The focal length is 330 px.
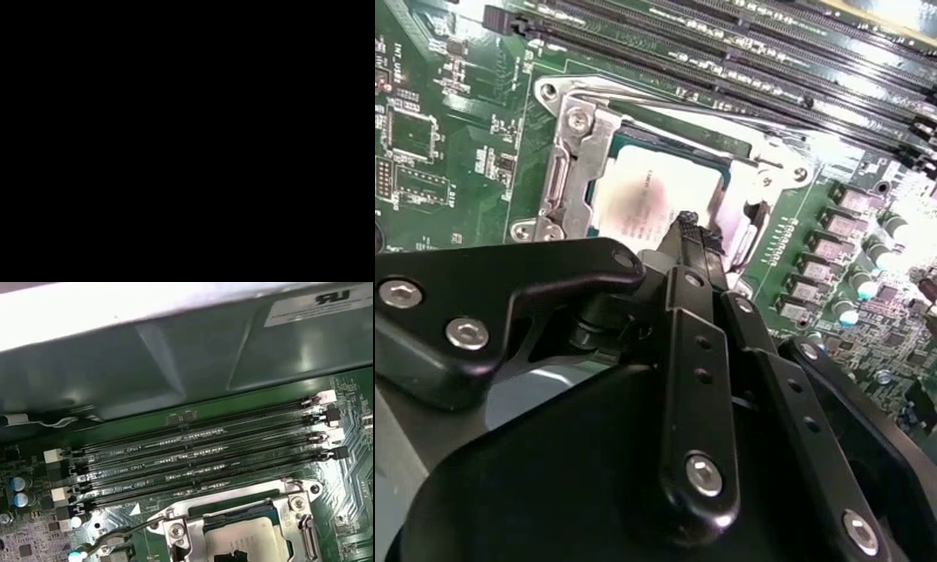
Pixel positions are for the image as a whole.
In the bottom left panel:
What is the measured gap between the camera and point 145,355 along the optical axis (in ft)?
0.324

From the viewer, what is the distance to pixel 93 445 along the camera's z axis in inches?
7.47

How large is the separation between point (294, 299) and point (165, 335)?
0.106 ft

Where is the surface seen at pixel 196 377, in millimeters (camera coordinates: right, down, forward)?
(4, -18, 137)

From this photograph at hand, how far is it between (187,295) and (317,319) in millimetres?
41

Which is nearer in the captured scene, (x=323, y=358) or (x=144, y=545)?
(x=323, y=358)

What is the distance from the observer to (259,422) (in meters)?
0.185

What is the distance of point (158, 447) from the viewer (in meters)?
0.188

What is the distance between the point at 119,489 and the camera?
18.8cm

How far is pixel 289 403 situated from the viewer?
0.184 metres

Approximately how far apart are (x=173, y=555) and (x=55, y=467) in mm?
79

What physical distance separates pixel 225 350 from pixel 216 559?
9.4cm

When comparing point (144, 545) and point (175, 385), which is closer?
point (175, 385)

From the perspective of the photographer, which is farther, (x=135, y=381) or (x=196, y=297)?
(x=135, y=381)

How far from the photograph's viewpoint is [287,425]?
7.21 inches

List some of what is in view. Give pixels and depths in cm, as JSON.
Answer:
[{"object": "case wall", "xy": [197, 347], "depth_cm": 9.9}, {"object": "cpu", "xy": [262, 539], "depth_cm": 17.4}]

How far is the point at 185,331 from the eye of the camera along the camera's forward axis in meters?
0.084

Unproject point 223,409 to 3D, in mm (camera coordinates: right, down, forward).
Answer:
(21, -7, 187)
